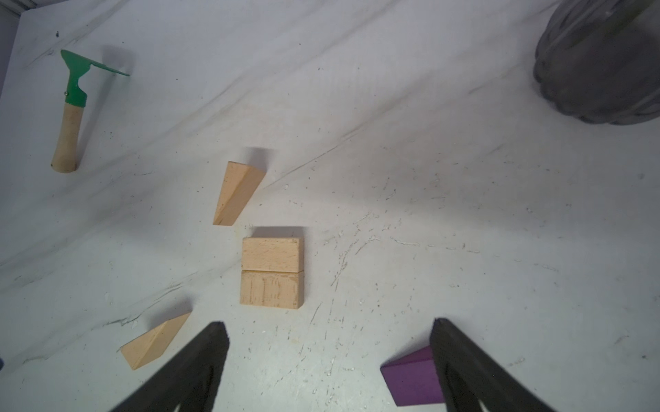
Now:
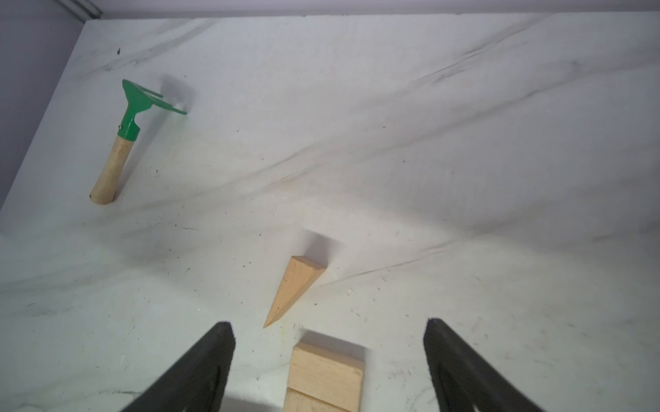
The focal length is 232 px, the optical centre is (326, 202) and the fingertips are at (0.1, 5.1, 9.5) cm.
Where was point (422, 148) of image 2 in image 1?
[333, 53]
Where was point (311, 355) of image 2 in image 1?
[257, 239]
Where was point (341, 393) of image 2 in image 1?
[283, 261]
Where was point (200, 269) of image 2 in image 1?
[161, 204]
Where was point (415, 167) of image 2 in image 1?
[328, 71]
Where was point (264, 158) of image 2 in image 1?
[203, 96]
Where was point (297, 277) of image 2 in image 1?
[234, 175]
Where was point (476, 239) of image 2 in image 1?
[381, 116]
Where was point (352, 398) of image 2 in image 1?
[292, 262]
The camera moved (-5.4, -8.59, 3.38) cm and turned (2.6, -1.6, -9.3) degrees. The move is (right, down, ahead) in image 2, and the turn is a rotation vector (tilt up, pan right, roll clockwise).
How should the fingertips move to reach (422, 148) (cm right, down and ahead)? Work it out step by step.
Match in image 1: (333, 53)
Lens distortion: small, but non-square pixels can throw off triangulation
Depth ~ 22.1 cm
Right of the camera ~ 9.3 cm
Down from the camera ~ -4.8 cm
Offset = (right, down, depth) - fingertips = (9.3, -4.8, 22.1) - (0.1, 5.1, 9.5) = (9.2, -9.9, 12.6) cm
Between the fingers? no
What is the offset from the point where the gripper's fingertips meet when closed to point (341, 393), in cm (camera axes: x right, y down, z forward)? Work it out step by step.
Match in image 1: (283, 261)
Lens distortion: small
With the camera's turn undone = (283, 261) rotated by (-2.6, 1.6, 9.3) degrees = (279, 265)
Disparity in y = 265 - 393 = -128 px
Pixels from centre = 265 - 202 = 63 px
Depth = (focal length * move down - pixels from centre * move ahead) / disparity = (232 * (-8.59) - 63 * 3.38) / (-128) = (-1992.88 - 212.94) / (-128) = -2205.82 / (-128) = 17.2 cm
Right of the camera ~ 1.1 cm
Down from the camera ~ 13.3 cm
Offset = (right, down, depth) - fingertips = (1.1, 13.3, 17.2) - (0.1, 5.1, 9.5) = (1.0, 8.2, 7.7) cm
Between the fingers? no
